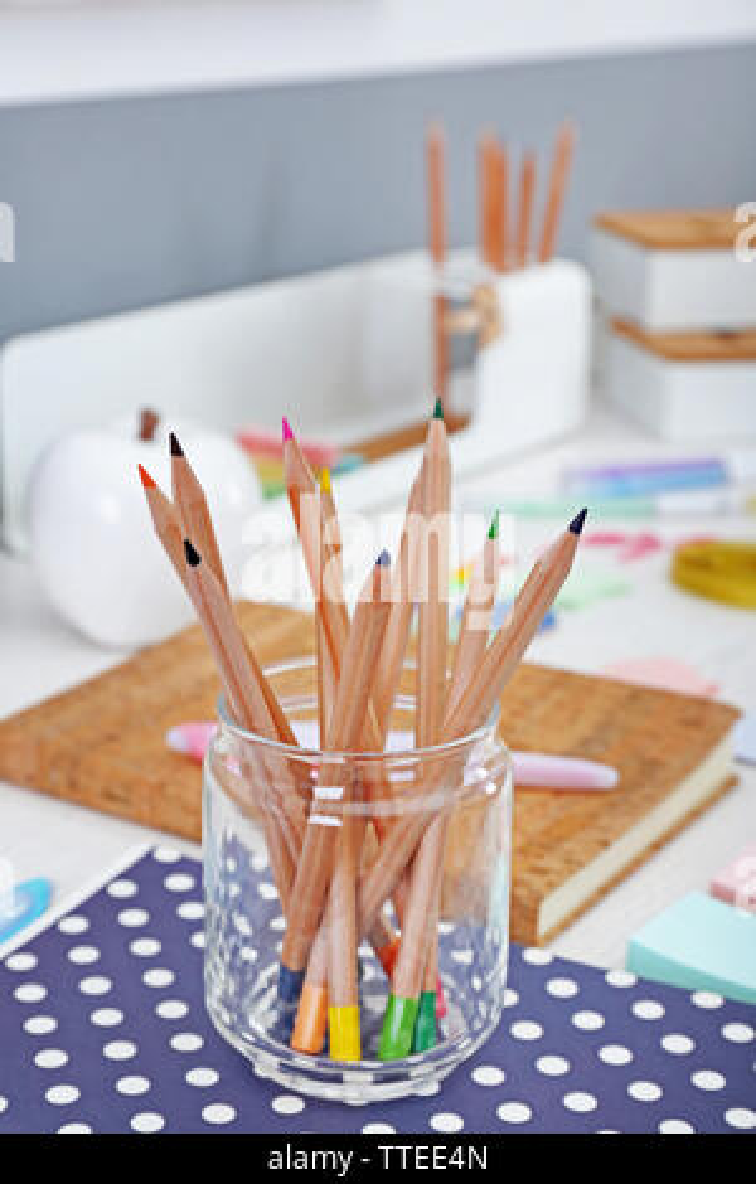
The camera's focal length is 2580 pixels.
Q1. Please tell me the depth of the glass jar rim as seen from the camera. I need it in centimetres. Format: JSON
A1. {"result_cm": 69.5}

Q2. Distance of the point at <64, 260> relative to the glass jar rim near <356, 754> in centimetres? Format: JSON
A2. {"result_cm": 61.6}

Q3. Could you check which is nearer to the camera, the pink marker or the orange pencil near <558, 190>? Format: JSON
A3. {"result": "pink marker"}

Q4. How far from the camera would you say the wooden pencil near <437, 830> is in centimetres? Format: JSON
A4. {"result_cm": 71.2}

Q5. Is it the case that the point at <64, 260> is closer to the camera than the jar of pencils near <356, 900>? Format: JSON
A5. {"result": false}

